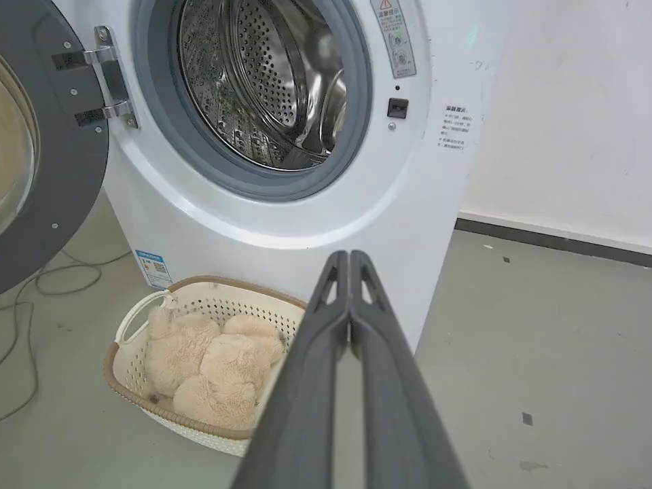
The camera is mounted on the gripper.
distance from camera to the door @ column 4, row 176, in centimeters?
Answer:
~41.1 centimeters
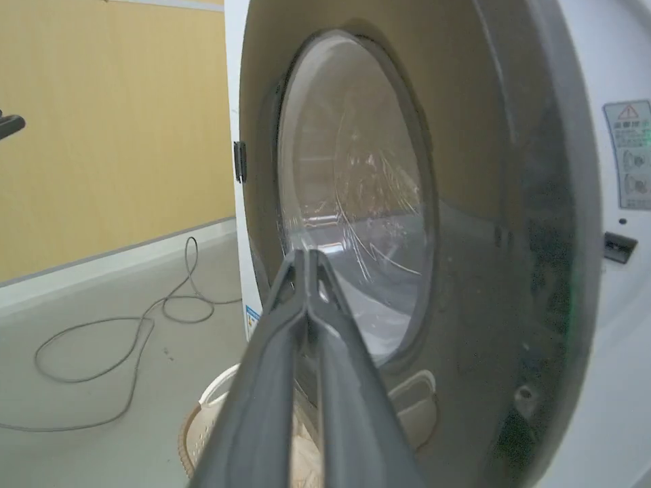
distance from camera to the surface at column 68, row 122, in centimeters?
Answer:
~79.6 centimeters
